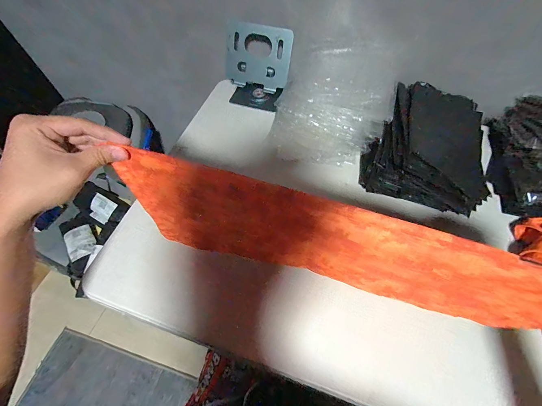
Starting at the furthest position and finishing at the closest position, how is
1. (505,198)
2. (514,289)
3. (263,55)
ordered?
(263,55), (505,198), (514,289)

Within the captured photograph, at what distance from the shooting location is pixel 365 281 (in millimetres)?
342

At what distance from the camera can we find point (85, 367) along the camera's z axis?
0.99m

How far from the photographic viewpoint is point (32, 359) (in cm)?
102.1

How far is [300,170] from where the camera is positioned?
560mm

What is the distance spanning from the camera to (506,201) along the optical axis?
494 millimetres

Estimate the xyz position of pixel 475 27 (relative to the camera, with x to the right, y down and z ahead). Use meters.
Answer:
(0.389, -0.334, 0.504)

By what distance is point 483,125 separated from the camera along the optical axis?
1.875ft

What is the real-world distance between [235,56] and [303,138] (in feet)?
0.84

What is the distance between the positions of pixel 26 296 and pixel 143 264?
157 mm

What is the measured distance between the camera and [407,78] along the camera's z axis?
0.56 meters

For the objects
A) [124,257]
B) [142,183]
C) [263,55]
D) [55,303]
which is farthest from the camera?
[55,303]

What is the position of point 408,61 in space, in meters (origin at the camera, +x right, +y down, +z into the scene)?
(0.285, -0.292, 0.548)

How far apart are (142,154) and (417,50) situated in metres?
0.56

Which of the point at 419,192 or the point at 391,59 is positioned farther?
the point at 391,59

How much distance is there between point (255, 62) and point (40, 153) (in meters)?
0.49

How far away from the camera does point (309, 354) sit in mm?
384

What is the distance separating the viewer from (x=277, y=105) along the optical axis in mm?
560

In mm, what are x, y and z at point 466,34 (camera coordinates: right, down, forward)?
(378, -326, 513)

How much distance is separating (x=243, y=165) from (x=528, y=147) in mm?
536

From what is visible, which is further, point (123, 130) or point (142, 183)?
point (123, 130)

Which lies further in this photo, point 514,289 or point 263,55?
point 263,55

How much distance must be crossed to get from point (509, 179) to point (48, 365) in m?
1.50
